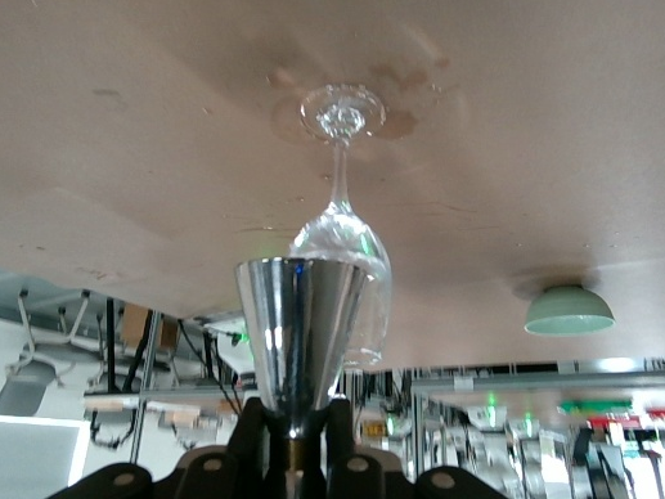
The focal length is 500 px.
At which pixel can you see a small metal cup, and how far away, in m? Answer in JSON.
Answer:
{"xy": [297, 336], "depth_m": 0.143}

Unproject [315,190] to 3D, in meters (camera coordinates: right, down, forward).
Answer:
(-0.018, -0.061, 0.527)

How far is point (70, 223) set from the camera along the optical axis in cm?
61.3

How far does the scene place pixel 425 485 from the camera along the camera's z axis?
0.355ft

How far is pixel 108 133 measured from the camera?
0.438 metres

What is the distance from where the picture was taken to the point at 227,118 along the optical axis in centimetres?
41.7

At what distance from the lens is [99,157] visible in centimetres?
47.4

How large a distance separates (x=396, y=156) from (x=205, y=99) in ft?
0.581

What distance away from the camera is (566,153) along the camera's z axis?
1.480 ft

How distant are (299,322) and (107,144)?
1.270ft

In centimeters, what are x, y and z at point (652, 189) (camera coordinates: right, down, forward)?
(32.5, -6.1, 50.6)

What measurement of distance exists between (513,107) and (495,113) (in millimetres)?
14

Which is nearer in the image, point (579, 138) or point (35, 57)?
point (35, 57)

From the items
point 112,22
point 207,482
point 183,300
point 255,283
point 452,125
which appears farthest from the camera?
point 183,300

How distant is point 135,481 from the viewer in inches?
4.28

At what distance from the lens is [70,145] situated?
45.6cm

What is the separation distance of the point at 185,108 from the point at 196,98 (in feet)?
0.058

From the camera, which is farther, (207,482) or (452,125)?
(452,125)
